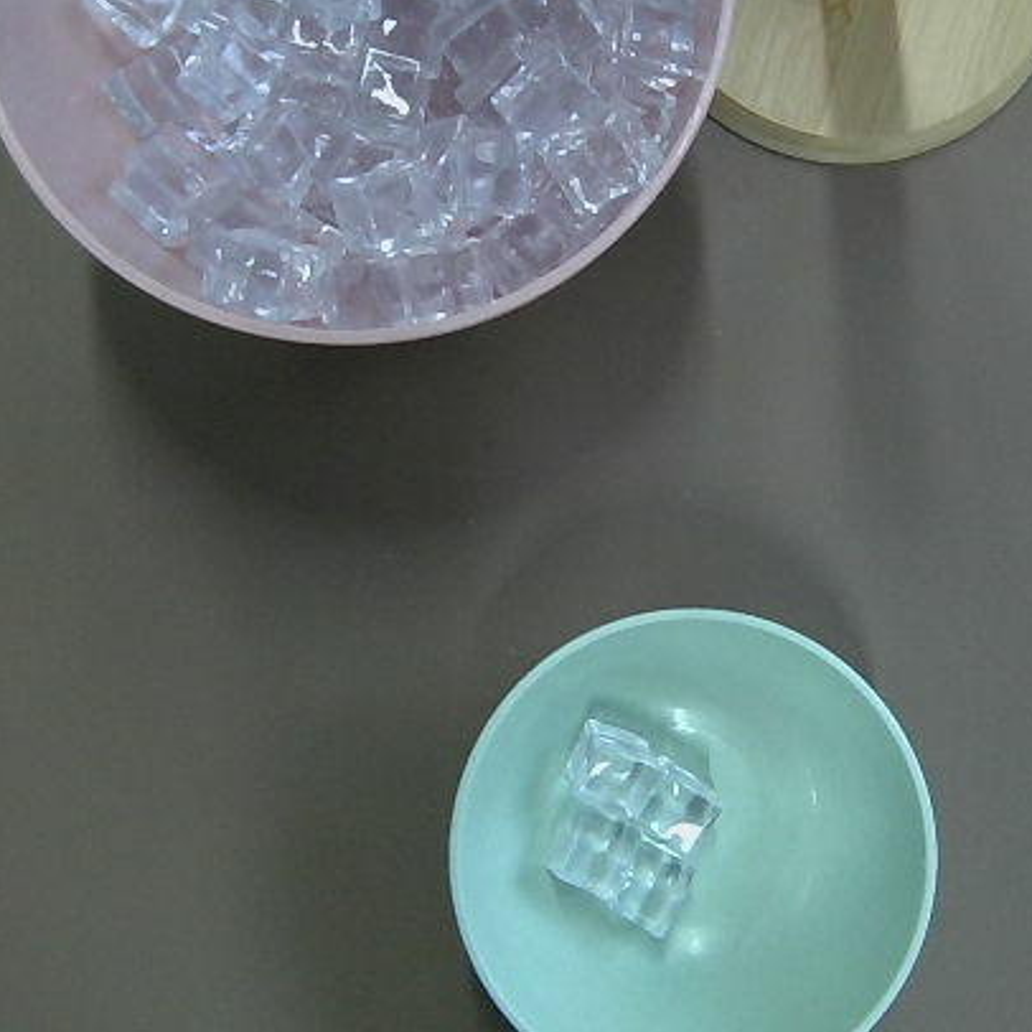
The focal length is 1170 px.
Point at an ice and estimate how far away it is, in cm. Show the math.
Position in the image: (634, 824)
Edges: (593, 899), (661, 754)
Apparent size = sqrt((661 - 593)^2 + (899 - 754)^2) = 160 px
Actual size ≈ 5.0 cm
Depth = focal length * actual size / apparent size = 1170 * 5.0 / 160 = 36.6 cm
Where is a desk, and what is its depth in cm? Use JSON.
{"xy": [169, 616], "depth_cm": 38.7}
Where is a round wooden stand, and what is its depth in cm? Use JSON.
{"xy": [893, 6], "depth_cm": 39.4}
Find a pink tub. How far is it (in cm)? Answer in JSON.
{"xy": [346, 85], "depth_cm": 35.3}
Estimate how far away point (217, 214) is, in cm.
33.4
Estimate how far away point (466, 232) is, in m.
0.334
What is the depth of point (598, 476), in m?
0.393
